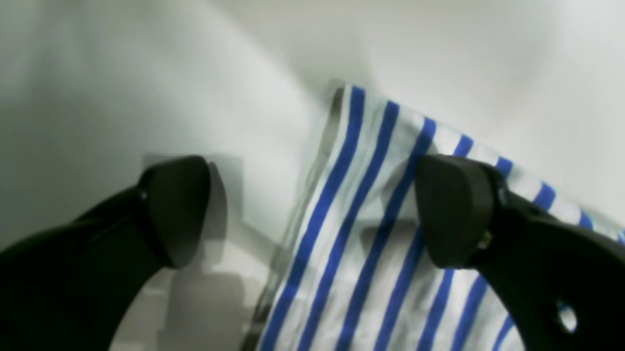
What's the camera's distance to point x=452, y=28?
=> 0.115 m
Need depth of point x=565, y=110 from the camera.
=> 0.114 m
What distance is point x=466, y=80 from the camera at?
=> 0.115 m
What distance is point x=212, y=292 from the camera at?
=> 0.120 m
